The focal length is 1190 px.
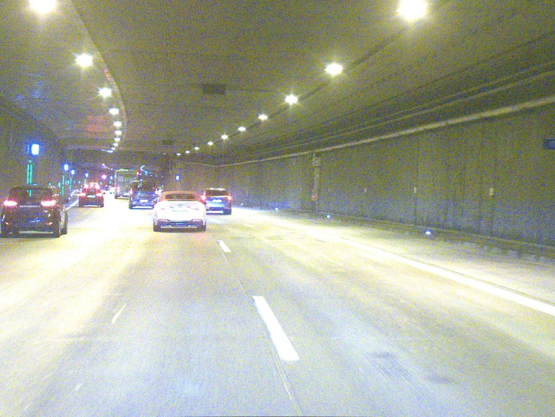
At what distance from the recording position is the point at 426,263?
23.8 m

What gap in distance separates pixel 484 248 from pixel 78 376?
21067mm

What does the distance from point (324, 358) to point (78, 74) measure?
3128 cm

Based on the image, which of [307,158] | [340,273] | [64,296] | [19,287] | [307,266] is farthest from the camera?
[307,158]

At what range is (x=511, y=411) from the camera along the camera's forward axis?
8.18 m

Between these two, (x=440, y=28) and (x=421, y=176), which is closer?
(x=440, y=28)

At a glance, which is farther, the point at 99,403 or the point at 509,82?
the point at 509,82

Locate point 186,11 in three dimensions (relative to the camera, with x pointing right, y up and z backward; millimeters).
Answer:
(-1874, 4016, -24455)

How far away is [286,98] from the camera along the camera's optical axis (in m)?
46.8

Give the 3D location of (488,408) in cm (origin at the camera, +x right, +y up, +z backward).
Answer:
(146, -138, -826)

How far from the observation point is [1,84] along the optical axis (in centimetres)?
4363

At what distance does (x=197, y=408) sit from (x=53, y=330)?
467 cm

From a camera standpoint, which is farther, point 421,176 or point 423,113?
point 421,176

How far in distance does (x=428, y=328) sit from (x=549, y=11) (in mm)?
11149

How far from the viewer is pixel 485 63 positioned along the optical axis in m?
31.2

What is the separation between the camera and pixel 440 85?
3671 cm

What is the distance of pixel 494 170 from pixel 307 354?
23820 mm

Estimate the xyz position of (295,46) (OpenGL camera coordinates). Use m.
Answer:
(0.44, 3.98, -29.49)

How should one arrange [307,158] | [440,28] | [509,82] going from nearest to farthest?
[440,28] < [509,82] < [307,158]

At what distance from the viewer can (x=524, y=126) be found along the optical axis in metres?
30.8

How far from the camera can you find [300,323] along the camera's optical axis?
13195 mm

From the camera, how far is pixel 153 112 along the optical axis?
198 ft

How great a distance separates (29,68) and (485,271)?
2176 cm
